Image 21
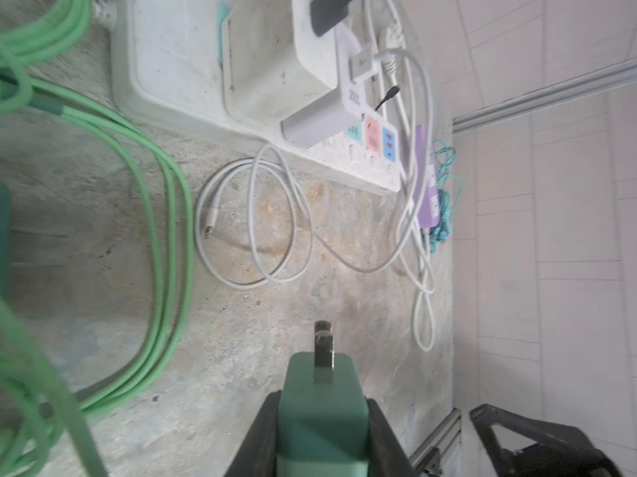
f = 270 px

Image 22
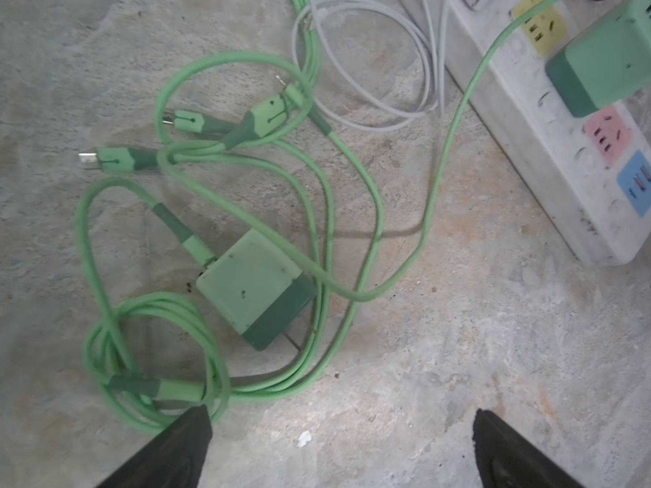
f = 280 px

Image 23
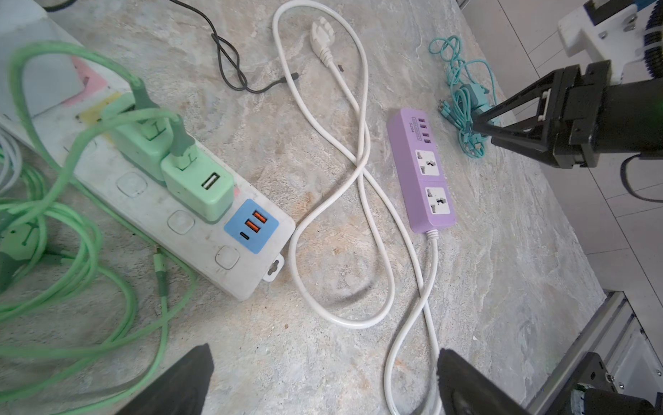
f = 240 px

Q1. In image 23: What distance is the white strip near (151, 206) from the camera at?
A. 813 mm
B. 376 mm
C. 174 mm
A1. C

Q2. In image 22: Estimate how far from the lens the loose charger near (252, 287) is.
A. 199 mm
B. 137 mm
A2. B

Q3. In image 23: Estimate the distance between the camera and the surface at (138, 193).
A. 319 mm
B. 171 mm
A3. B

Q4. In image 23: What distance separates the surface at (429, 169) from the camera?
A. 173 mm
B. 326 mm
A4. B

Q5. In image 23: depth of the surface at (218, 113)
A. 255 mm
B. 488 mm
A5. A

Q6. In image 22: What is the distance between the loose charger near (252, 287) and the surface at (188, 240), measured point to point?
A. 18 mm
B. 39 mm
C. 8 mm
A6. B

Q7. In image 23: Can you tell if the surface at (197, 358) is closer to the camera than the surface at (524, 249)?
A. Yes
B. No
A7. A

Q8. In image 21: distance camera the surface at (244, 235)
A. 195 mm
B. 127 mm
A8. A

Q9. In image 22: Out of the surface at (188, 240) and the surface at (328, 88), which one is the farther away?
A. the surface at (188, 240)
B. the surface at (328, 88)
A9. B

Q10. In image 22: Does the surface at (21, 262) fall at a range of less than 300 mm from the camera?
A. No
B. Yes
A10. B

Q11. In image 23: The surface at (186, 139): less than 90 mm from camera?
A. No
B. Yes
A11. A

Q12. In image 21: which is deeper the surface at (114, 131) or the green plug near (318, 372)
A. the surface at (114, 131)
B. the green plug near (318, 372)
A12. A

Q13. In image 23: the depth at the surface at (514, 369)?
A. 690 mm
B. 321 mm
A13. B

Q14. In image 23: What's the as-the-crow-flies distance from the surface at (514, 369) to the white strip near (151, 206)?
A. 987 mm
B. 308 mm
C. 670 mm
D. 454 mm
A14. D

